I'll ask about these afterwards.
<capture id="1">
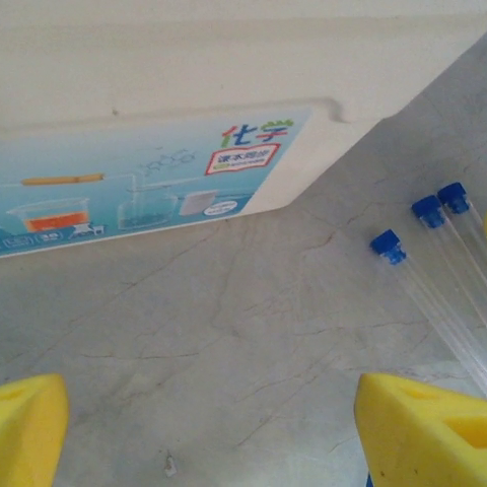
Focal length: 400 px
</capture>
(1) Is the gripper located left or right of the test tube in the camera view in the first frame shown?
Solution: left
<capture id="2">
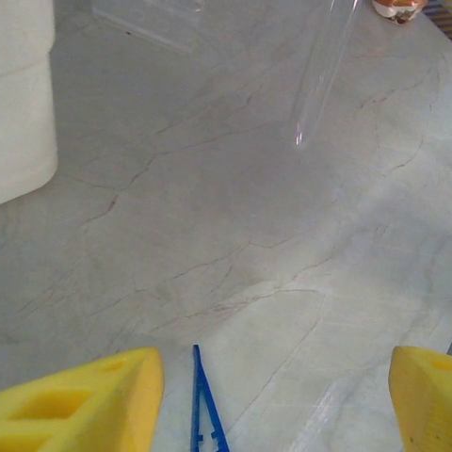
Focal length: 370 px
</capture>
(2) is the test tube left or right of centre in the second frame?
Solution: right
